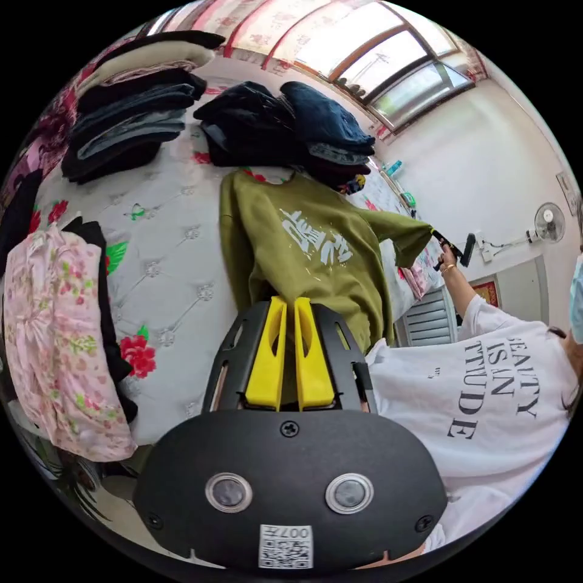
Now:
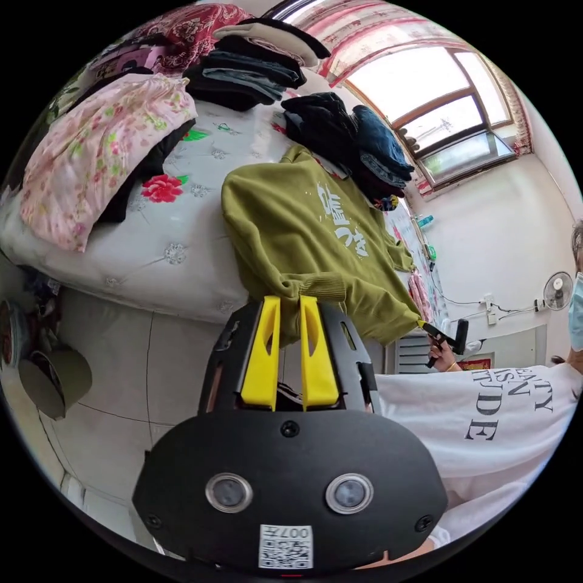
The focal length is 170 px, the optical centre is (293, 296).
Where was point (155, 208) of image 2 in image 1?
[149, 381]
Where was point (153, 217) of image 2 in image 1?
[154, 392]
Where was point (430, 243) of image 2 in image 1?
[406, 190]
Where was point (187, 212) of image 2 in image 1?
[174, 369]
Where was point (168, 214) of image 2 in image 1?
[162, 382]
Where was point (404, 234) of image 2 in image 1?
[378, 199]
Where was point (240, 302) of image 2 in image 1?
hidden
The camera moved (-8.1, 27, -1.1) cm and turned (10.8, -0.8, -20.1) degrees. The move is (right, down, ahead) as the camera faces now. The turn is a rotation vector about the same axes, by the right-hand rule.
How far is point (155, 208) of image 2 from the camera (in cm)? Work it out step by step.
Same point in image 1: (149, 381)
Lens distortion: too large to triangulate
Estimated depth ≈ 23.0 cm
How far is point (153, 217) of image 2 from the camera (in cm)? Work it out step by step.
Same point in image 1: (154, 392)
Lens distortion: too large to triangulate
Estimated depth ≈ 22.5 cm
